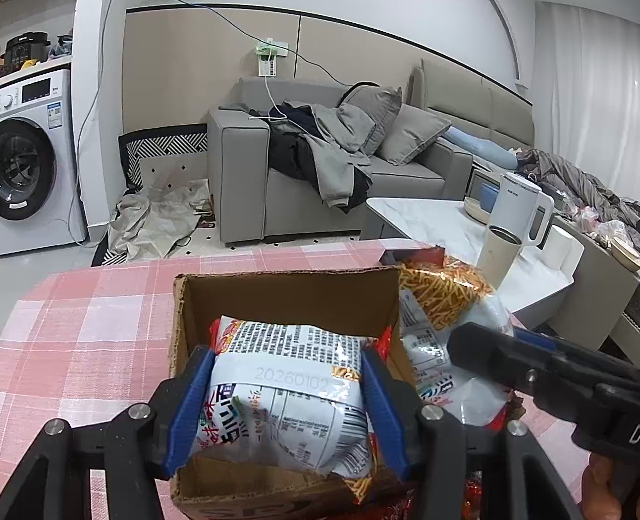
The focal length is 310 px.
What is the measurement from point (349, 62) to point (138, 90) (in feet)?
5.48

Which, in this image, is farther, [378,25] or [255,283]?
[378,25]

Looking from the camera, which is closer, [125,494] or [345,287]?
[125,494]

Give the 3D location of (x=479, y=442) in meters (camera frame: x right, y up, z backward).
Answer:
(0.045, -0.048, -0.064)

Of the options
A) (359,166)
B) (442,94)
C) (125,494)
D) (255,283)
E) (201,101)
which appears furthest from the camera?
(442,94)

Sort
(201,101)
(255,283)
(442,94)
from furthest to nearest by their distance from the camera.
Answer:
(442,94)
(201,101)
(255,283)

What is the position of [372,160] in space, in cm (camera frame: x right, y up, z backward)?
(34.0, 62.7, -183.3)

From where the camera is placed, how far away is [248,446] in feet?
0.31

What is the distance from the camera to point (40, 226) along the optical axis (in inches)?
49.87

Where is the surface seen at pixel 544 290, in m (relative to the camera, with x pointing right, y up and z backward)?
(0.737, -0.088, -0.787)

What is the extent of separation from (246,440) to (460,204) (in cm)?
154.4

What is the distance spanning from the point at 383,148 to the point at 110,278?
6.096 ft

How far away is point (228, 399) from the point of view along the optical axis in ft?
0.30

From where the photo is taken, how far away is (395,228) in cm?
101.6

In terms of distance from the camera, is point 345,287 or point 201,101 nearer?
point 345,287

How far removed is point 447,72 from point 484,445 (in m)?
3.09

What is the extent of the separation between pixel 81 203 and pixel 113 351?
1.68 metres

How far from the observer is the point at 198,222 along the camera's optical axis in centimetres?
175.3

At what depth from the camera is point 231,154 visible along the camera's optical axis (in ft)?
3.99

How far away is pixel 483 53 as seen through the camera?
2359mm

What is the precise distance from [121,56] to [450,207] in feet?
7.67

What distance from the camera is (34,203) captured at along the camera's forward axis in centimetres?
115.0

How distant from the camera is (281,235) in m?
1.54
